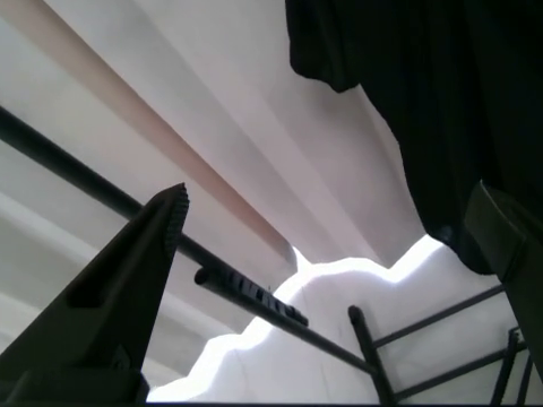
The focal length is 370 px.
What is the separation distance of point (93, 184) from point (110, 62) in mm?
332

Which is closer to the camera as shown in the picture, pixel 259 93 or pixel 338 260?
pixel 259 93

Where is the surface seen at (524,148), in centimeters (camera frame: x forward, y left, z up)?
(35.3, -25.6, 5.6)

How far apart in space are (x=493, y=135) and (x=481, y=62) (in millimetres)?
90

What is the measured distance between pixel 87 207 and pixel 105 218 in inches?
1.92

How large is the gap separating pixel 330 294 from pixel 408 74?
0.882 metres

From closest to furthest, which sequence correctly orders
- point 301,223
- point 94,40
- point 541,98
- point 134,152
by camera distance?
point 541,98, point 94,40, point 134,152, point 301,223

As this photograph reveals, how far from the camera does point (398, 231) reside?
1.039 meters

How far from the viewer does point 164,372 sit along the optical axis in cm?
128.7

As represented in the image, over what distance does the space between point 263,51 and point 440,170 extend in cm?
35.0

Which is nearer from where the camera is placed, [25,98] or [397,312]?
[25,98]

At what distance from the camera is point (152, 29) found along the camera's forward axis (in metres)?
0.584

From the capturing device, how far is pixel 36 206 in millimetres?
782

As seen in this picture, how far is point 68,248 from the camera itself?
0.873 m

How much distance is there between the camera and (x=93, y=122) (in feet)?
2.320

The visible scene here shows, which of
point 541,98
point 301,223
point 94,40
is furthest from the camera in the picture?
point 301,223

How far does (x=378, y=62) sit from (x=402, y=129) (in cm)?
10.7

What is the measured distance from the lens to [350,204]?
925 millimetres

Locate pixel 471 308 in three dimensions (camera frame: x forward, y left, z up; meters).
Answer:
(0.923, -0.521, -0.274)

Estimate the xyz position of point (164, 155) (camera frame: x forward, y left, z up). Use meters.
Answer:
(0.797, 0.225, 0.102)

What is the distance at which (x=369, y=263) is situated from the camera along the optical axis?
112.0 cm

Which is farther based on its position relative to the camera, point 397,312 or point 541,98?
point 397,312

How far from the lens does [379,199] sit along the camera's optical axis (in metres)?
0.929
